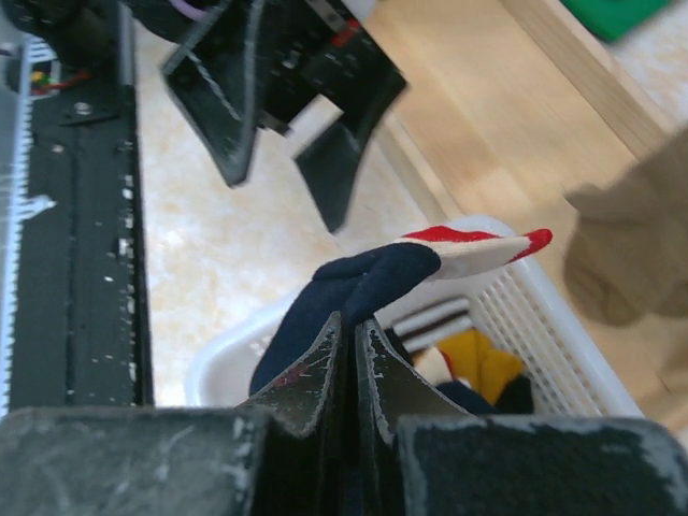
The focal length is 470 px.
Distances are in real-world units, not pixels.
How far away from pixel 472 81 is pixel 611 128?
0.508ft

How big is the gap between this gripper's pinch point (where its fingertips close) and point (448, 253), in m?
0.05

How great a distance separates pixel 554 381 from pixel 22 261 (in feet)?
1.68

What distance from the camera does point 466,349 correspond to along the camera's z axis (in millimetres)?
380

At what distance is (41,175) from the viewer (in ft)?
1.69

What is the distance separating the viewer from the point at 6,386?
0.44 meters

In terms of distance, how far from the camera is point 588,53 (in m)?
0.46

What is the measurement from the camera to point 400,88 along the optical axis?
0.32m

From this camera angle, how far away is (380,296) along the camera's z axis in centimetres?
14.5

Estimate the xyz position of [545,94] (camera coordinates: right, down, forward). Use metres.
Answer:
(0.220, -0.179, 0.495)

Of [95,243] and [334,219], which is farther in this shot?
[95,243]

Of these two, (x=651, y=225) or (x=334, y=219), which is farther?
(x=334, y=219)

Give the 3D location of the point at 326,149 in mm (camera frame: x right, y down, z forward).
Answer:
(-12, -78, 336)

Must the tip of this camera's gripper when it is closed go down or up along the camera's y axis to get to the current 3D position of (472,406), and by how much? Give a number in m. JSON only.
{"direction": "down", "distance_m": 0.082}

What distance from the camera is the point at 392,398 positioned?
8.0 cm

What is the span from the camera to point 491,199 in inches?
18.04

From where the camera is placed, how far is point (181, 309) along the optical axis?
0.46 meters

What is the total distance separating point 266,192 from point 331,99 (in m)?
0.19

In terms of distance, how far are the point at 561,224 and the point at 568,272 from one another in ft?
0.23

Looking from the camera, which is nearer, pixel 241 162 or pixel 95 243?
pixel 241 162

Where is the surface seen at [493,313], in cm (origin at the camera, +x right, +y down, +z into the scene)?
(12.6, 4.6, 38.3)

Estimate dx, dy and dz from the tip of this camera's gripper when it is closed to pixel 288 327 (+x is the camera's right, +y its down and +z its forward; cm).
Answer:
(-2.4, 0.5, 2.9)

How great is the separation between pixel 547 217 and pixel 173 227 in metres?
0.38

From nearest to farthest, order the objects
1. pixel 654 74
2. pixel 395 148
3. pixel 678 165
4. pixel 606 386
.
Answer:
pixel 678 165, pixel 606 386, pixel 395 148, pixel 654 74

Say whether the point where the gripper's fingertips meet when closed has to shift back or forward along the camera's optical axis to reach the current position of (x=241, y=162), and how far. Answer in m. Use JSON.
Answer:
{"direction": "forward", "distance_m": 0.088}

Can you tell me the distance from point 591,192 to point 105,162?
0.48 meters

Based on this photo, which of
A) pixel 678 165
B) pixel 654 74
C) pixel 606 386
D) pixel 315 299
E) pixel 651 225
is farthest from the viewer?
pixel 654 74
